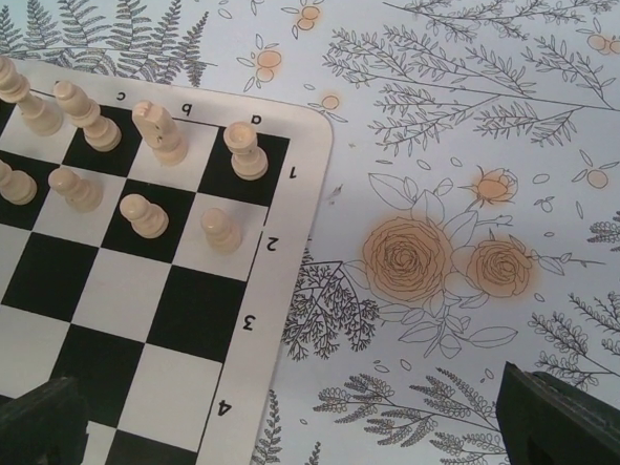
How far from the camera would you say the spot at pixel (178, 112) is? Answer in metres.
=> 0.233m
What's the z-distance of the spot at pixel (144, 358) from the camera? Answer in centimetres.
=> 19.4cm
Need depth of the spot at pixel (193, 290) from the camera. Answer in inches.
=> 8.0in
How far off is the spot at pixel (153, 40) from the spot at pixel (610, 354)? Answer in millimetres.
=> 271mm
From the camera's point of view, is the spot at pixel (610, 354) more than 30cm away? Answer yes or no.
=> No
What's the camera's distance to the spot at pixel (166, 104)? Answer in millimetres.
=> 235mm
